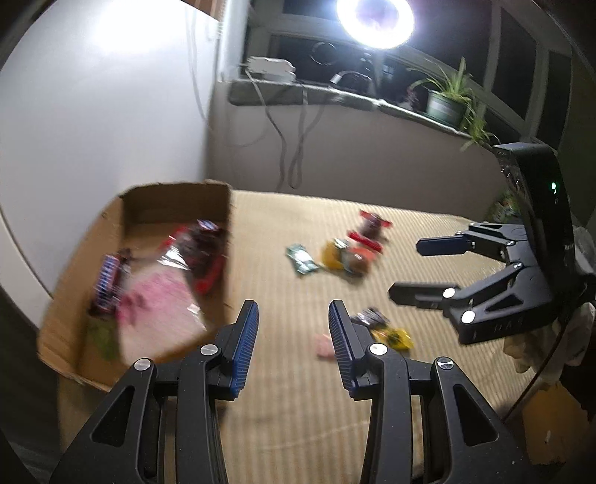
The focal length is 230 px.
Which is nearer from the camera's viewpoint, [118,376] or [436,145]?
[118,376]

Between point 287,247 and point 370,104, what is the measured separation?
53.2cm

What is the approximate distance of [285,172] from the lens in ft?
2.279

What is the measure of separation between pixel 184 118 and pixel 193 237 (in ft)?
1.150

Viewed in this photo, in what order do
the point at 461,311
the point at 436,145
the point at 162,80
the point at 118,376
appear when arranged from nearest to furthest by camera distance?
1. the point at 461,311
2. the point at 118,376
3. the point at 162,80
4. the point at 436,145

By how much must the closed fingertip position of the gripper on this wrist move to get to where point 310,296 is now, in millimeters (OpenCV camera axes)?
(19, 19, 117)

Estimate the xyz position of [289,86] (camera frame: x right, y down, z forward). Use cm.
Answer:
(-0.8, -44.0, 51.8)

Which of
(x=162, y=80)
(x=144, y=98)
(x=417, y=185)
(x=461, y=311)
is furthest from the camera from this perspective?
(x=417, y=185)

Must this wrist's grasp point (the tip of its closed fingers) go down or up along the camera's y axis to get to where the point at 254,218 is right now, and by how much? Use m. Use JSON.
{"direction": "up", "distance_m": 0.077}

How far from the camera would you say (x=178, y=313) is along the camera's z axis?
16.3cm

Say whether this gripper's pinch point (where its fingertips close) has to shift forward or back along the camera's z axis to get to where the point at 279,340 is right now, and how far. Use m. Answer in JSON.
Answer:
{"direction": "forward", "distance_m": 0.070}

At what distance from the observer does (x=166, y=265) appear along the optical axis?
0.195 m

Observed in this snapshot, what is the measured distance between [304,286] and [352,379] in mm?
189

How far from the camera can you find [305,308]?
233 millimetres

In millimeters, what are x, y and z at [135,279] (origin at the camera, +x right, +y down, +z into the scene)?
(-147, 31, 176)

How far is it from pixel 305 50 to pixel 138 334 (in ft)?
6.074

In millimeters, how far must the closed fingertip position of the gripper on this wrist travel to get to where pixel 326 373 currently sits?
97

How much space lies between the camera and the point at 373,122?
0.576m

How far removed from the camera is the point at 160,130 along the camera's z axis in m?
0.326

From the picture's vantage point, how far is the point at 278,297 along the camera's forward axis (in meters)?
0.240

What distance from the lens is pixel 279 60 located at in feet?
1.682

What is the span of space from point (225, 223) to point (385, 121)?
567 mm

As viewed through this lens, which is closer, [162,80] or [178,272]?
[178,272]

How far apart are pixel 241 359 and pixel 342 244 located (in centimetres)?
23.2

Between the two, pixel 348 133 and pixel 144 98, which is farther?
pixel 348 133

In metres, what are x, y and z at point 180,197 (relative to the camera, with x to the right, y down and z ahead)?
(-0.156, -0.068, 0.286)

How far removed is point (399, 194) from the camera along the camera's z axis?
2.387 feet
